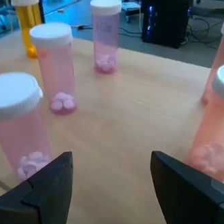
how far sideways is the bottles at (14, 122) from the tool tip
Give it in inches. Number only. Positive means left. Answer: 1.7
